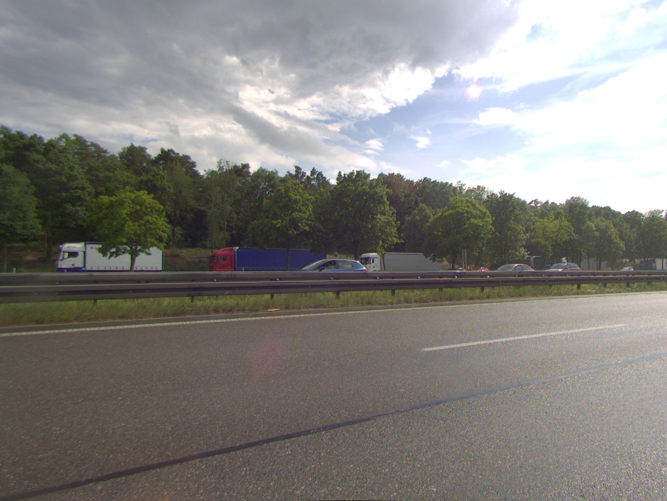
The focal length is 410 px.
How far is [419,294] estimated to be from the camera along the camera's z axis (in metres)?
12.6

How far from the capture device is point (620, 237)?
74142mm

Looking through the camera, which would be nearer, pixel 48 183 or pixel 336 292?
pixel 336 292

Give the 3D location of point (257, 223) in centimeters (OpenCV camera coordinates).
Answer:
(-717, -244, 3916)

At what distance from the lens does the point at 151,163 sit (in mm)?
78498

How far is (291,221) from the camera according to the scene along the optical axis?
4032cm

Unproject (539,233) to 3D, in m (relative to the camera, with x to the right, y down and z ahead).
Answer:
(31.91, -2.58, 61.79)

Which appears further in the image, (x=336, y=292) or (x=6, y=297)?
(x=336, y=292)

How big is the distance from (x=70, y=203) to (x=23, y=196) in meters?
6.94

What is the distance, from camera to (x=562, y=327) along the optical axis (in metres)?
8.03

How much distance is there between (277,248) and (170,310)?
47.8 m

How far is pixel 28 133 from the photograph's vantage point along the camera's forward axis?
54.7 metres

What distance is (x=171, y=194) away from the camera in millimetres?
67701

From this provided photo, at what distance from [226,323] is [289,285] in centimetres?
299

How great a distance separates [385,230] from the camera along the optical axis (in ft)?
147

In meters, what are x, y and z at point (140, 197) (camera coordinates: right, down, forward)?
(-16.38, -4.33, 35.98)

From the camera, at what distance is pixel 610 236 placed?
65509mm

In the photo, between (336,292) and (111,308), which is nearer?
(111,308)

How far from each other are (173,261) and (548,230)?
5762cm

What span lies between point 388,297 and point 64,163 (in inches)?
2189

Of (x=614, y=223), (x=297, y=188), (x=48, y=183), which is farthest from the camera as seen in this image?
(x=614, y=223)

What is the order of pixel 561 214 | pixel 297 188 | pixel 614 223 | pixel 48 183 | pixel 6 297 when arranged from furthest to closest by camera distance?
1. pixel 614 223
2. pixel 561 214
3. pixel 48 183
4. pixel 297 188
5. pixel 6 297

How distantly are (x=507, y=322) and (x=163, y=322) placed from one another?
24.2 feet
